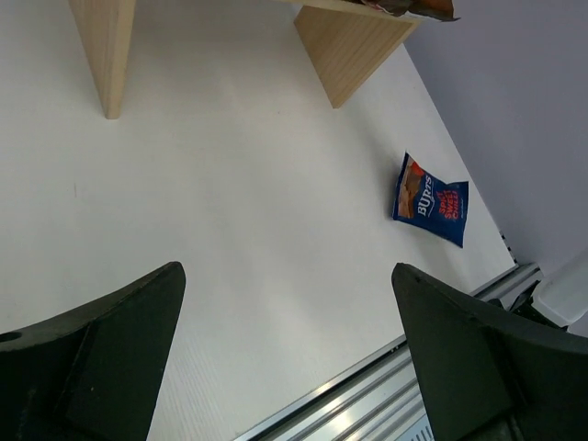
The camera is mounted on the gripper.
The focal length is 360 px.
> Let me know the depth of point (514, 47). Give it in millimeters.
756 millimeters.
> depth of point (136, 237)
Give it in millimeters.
412 millimeters.
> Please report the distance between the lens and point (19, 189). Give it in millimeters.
371 millimeters.
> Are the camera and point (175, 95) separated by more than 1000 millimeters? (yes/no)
No.
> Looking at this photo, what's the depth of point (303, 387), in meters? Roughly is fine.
0.45 meters.
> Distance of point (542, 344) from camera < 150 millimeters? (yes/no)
Yes.
